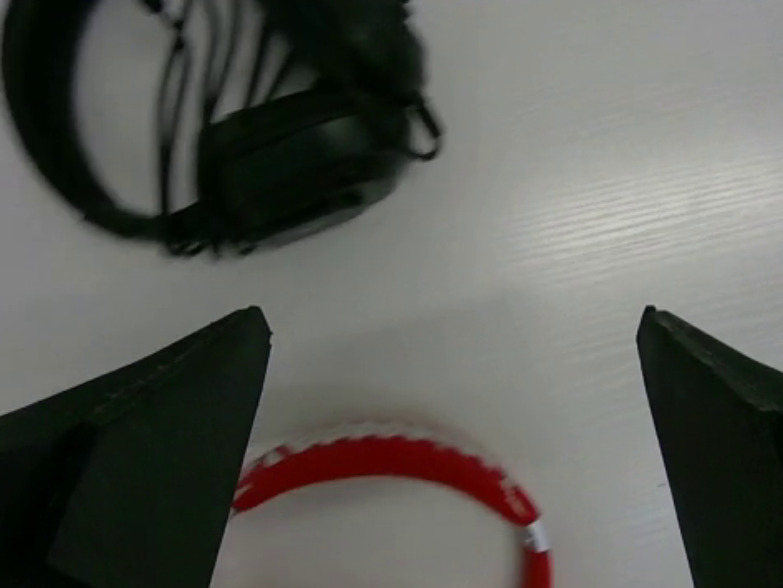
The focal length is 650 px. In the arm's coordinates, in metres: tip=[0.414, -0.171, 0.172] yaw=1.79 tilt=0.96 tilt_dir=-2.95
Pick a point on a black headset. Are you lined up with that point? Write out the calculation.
Black headset: pixel (297, 163)
Where the gripper would land if it went straight down: (457, 310)
Error right in the image ≈ -0.057 m
Error up in the image ≈ 0.056 m
Image right, in the arm's axes = (cos(yaw), sin(yaw)) = (cos(1.79), sin(1.79)) = (-0.217, 0.976)
Image up, in the arm's axes = (-sin(yaw), cos(yaw)) = (-0.976, -0.217)
Move = error right × image right + error up × image up = -0.057 × (-0.217, 0.976) + 0.056 × (-0.976, -0.217) = (-0.042, -0.068) m
Target = tip + move = (0.414, -0.171) + (-0.042, -0.068) = (0.372, -0.239) m
Length of the move = √((-0.042)² + (-0.068)²) = 0.080 m
Lined up (within 0.02 m)? 0.080 ≥ 0.02, so no
